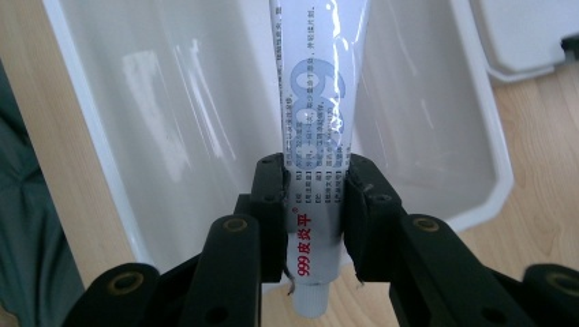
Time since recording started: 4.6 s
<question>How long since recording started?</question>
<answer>It has been 4.6 s since recording started.</answer>
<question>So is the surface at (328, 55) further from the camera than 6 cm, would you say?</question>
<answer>Yes</answer>
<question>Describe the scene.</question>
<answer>A black gripper holds a white tube with red and dark printed characters, its cap pointing toward the bottom of the photo. Behind it is a white plastic tray on a light wood-look surface. Dark green fabric shows at the left, and part of another white object is at the upper right.</answer>
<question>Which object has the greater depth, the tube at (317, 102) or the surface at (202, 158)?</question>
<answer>surface at (202, 158)</answer>
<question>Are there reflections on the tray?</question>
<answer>Yes, soft glare streaks.</answer>
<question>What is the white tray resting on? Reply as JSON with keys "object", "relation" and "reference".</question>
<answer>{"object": "white tray", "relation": "on", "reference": "light wood-look surface"}</answer>
